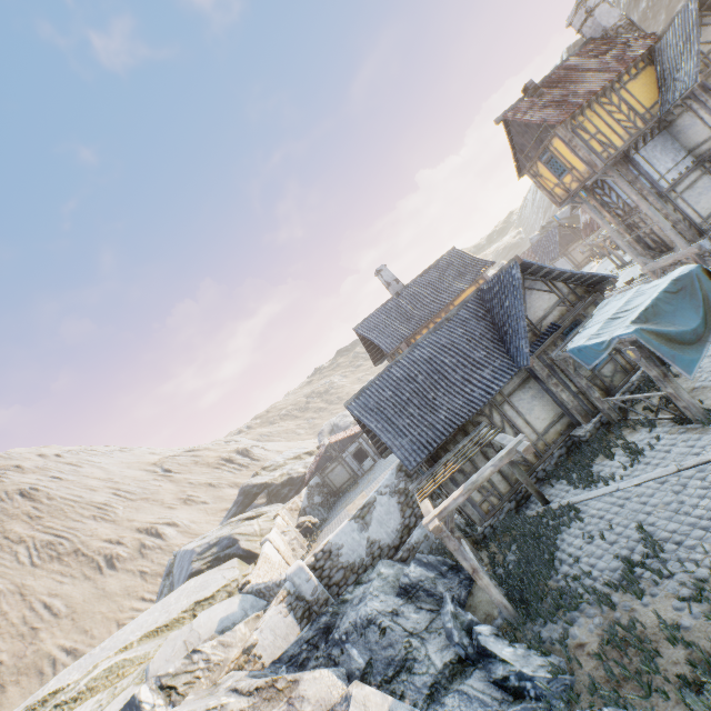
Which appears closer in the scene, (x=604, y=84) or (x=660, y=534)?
(x=660, y=534)

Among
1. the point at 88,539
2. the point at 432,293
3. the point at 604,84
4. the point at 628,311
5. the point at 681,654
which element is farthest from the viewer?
the point at 88,539

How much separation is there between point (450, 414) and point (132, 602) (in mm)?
50732

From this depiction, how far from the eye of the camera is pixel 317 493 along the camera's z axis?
1291 inches

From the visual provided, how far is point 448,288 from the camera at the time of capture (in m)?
24.6

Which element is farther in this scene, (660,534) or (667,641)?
(660,534)

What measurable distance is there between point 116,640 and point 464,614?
1850 cm

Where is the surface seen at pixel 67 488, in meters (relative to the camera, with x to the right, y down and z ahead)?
(-52.91, 24.37, 65.25)

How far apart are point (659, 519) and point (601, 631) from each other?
283 cm

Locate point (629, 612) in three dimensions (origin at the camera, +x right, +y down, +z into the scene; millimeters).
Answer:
(5164, 4849, 6703)

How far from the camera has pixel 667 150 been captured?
18203 millimetres

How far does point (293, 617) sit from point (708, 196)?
26688 mm

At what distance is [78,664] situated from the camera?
53.2 feet

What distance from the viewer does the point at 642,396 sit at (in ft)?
34.0

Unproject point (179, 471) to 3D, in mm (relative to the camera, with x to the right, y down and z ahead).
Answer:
(-35879, 23655, 72438)

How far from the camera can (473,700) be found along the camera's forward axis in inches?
270

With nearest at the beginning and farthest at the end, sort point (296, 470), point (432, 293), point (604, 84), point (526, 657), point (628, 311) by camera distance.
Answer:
point (526, 657) → point (628, 311) → point (604, 84) → point (432, 293) → point (296, 470)

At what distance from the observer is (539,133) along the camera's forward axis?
19.2m

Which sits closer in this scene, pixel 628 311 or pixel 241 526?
pixel 628 311

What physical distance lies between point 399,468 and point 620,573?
28.4ft

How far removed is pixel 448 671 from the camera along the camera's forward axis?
7.69 m

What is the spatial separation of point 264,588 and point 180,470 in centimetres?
6788

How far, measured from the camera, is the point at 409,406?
13.2 m
